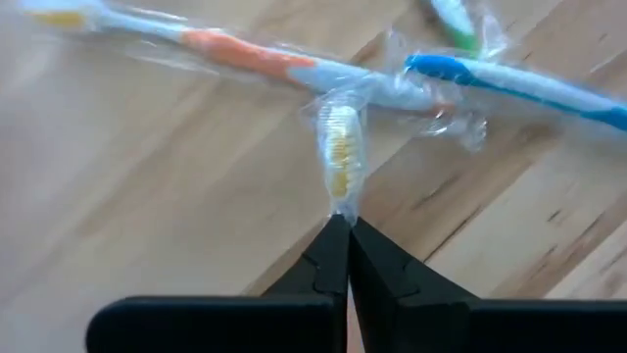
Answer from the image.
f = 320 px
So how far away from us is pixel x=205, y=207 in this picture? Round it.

The z-distance from the camera to pixel x=205, y=207 is 14 cm.

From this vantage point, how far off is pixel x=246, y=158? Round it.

Pixel x=246, y=158 lies at roughly 14 cm from the camera.

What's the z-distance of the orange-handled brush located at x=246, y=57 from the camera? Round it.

The orange-handled brush located at x=246, y=57 appears at a camera distance of 14 cm.

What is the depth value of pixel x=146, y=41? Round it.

The depth of pixel x=146, y=41 is 14 cm.

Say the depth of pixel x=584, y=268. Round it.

Pixel x=584, y=268 appears at a camera distance of 14 cm.

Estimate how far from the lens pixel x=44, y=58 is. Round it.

From the viewpoint of this photo, pixel x=44, y=58 is 14 cm away.

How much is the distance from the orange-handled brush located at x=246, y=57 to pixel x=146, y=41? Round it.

The actual distance between the orange-handled brush located at x=246, y=57 and pixel x=146, y=41 is close to 5 cm.

